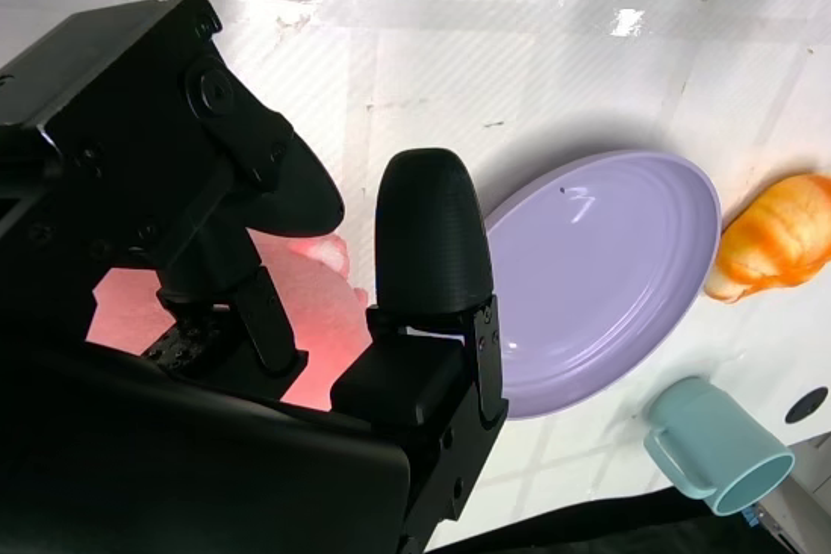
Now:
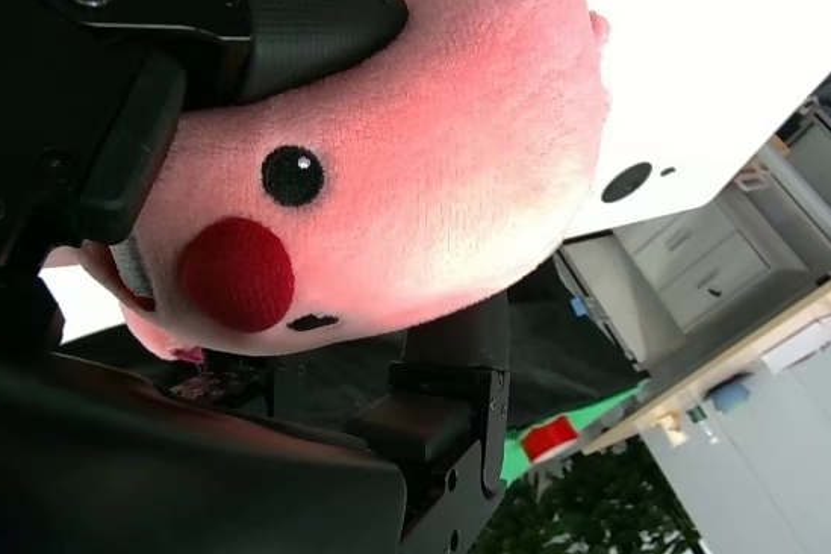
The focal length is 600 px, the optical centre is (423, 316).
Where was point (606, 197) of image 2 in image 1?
[788, 419]
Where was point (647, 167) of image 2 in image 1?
[823, 391]
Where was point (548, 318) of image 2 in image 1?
[725, 531]
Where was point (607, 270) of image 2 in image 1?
hidden
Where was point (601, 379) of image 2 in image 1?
out of view
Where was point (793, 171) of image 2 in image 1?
out of view
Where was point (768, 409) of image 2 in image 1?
out of view
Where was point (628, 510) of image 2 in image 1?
out of view
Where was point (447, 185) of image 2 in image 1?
out of view
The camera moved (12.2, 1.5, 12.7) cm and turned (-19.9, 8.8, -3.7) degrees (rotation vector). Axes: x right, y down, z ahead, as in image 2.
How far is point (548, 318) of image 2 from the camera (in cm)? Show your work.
Same point in image 1: (725, 531)
Lens distortion: small
Corrected for the turn = (725, 531) rotated by (19.9, -8.8, 3.7) degrees = (596, 322)
Disparity in x = 596 - 548 = 48 px
Pixels from centre = 596 - 423 = 173 px
Depth = (focal length * move right - pixels from centre * move ahead) / disparity = (600 * 12.2 - 173 * 12.7) / 48 = (7320 - 2197.1) / 48 = 5122.9 / 48 = 106.7 cm
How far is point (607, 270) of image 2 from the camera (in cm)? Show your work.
Same point in image 1: hidden, so can't triangulate
Depth: about 226.5 cm
